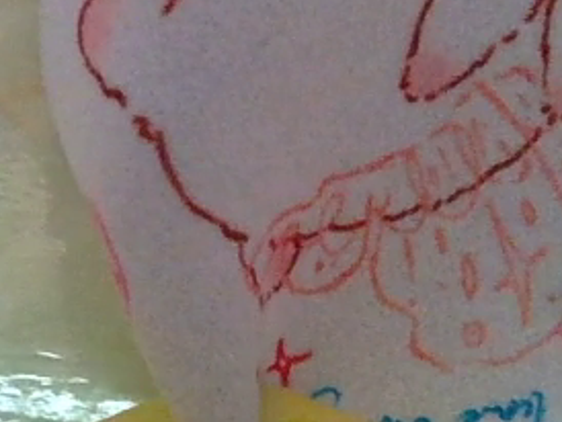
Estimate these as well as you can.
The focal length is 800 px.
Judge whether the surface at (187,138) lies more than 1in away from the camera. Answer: Yes
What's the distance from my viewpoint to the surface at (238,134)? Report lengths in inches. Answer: 3.3in, roughly.
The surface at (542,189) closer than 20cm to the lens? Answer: Yes
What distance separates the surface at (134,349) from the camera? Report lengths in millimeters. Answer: About 98mm.
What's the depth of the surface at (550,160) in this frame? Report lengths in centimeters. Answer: The depth is 8.8cm.
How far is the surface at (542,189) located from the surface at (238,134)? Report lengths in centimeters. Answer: Just about 3.3cm.
